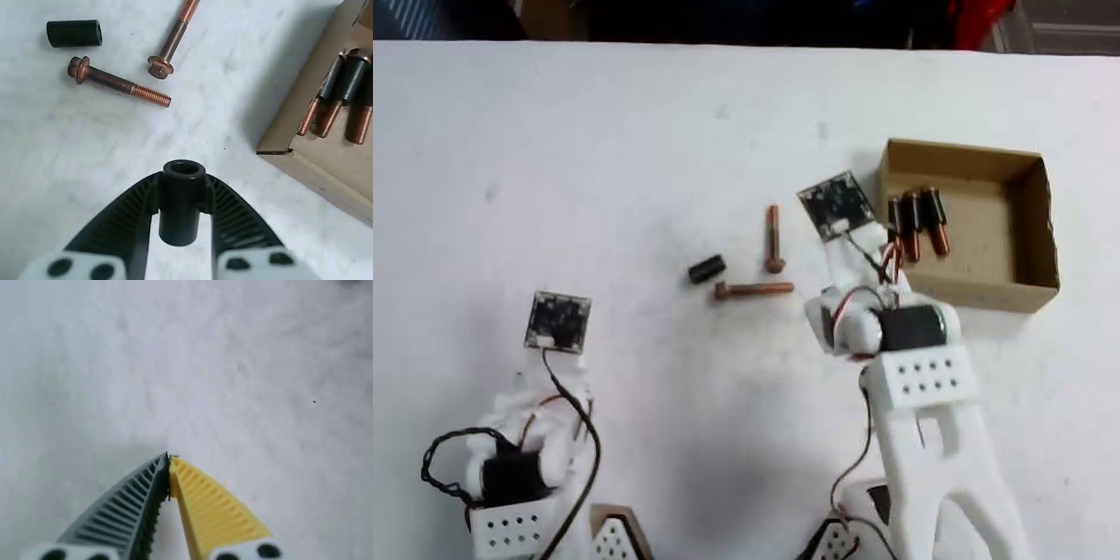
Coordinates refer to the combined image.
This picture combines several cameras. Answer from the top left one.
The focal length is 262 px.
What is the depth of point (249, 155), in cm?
20.4
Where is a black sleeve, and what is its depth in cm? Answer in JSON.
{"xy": [180, 201], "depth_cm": 11.9}
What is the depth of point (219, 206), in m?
0.103
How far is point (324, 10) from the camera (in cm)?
21.8
